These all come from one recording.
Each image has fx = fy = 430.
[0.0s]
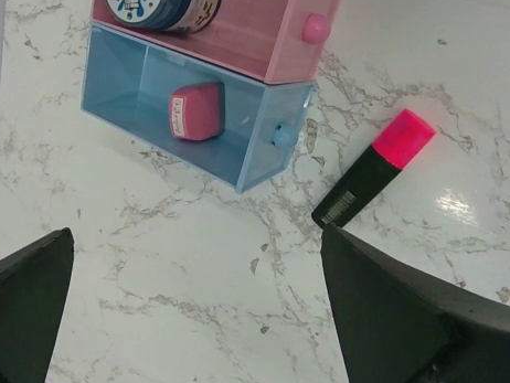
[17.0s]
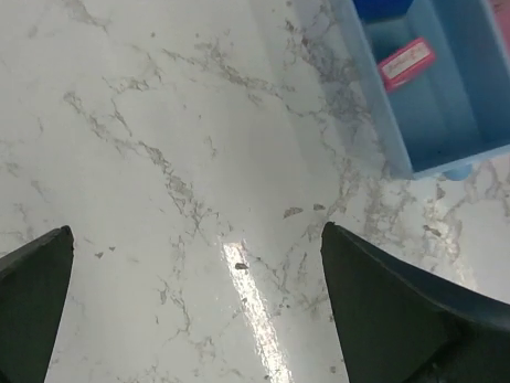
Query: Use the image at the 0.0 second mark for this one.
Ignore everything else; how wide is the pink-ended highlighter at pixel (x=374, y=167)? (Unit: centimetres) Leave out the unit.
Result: 2.7
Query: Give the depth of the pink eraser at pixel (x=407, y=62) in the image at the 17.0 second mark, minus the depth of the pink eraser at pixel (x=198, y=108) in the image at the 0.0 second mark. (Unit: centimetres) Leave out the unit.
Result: -5.1
